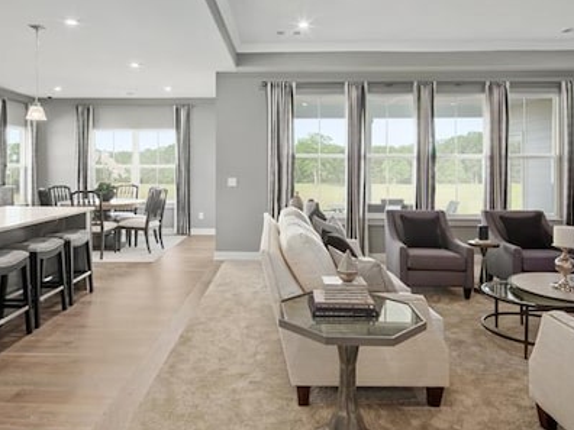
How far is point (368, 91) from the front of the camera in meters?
7.02

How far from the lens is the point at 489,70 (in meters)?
6.76

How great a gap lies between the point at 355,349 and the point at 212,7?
347 centimetres

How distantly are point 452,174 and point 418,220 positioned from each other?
2008 mm

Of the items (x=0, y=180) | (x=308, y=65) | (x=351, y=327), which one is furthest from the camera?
(x=0, y=180)

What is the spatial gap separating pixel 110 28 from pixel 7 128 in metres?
5.16

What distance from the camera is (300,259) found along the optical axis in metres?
2.78

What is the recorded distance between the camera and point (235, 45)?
20.4 ft

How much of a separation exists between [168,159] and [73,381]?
7376 mm

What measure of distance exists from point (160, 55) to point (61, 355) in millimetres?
4038

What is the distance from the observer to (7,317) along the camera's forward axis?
11.7 ft

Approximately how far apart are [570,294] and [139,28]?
14.4 feet

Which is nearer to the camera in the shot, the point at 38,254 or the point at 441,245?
the point at 38,254

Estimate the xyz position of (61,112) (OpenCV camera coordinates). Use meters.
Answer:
(-4.53, -2.07, 9.62)

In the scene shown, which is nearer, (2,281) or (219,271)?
(2,281)

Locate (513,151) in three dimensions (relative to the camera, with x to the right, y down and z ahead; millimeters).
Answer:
(3257, -920, 7199)

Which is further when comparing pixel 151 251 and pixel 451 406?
pixel 151 251

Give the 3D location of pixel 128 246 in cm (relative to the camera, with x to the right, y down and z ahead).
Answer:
(-264, 53, 804)

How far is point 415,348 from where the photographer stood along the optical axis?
2.54 meters

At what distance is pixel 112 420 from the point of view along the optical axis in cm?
243

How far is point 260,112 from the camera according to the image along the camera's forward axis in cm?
696

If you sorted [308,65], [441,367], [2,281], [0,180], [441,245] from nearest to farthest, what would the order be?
[441,367] < [2,281] < [441,245] < [308,65] < [0,180]

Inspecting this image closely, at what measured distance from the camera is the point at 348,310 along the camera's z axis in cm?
208
